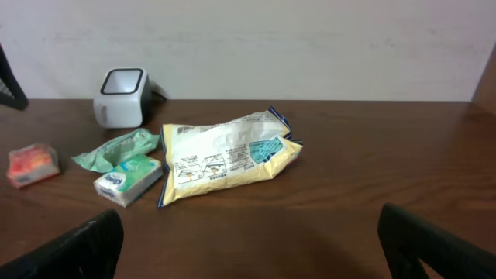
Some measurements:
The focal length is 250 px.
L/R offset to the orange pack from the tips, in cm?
Roughly 29.7 centimetres left for the orange pack.
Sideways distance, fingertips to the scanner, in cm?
23.1 centimetres left.
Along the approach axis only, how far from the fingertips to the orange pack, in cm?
Around 22.6 centimetres to go.
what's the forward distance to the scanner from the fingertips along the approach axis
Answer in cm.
Approximately 38.1 centimetres.
